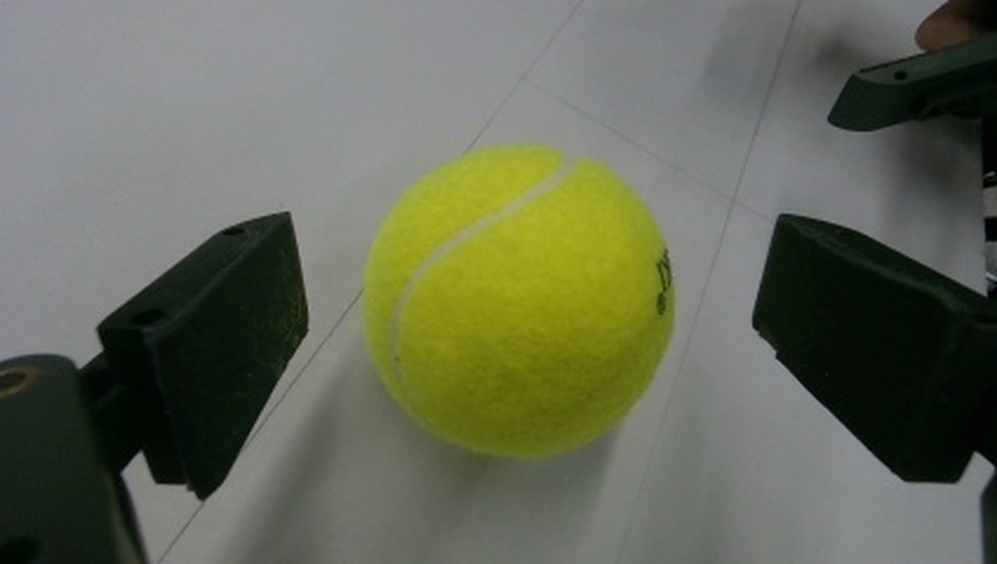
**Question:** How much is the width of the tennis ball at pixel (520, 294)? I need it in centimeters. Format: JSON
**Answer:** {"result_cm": 5.8}

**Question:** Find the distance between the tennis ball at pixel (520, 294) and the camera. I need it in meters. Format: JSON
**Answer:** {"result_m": 0.081}

